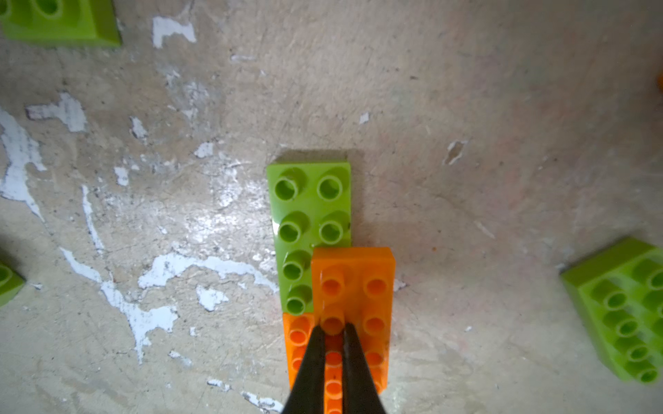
What distance is the point at x=87, y=169 from the camera at?
(A) 18.5 cm (B) 9.9 cm
Answer:
B
Of the point at x=53, y=235 and the point at x=245, y=91, which sits deeper in the scene?
(A) the point at x=53, y=235 (B) the point at x=245, y=91
Answer:
A
The point at x=584, y=354 or the point at x=196, y=104: which one is farther away from the camera?
(A) the point at x=196, y=104 (B) the point at x=584, y=354
Answer:
B
